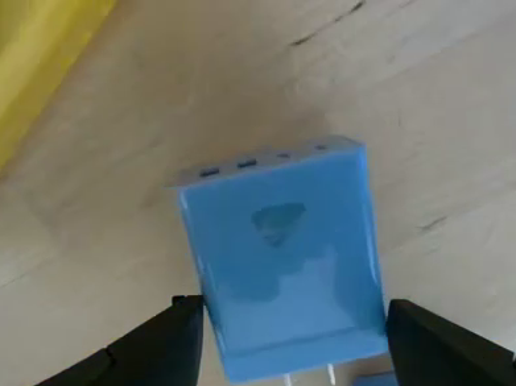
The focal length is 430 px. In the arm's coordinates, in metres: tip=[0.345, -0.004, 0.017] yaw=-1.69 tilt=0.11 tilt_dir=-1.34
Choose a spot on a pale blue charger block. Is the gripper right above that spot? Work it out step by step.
Pale blue charger block: pixel (284, 269)
Spot straight below the gripper: (294, 316)
Error right in the image ≈ -0.003 m
Error up in the image ≈ 0.013 m
Image right, in the arm's axes = (cos(yaw), sin(yaw)) = (cos(-1.69), sin(-1.69)) = (-0.119, -0.993)
Image up, in the arm's axes = (-sin(yaw), cos(yaw)) = (0.993, -0.119)
Move = error right × image right + error up × image up = -0.003 × (-0.119, -0.993) + 0.013 × (0.993, -0.119) = (0.013, 0.001) m
New position = tip + move = (0.345, -0.004) + (0.013, 0.001) = (0.358, -0.003) m
Distance to move = √(0.013² + 0.001²) = 0.013 m
Lined up (within 0.02 m)? 0.013 < 0.02, so yes
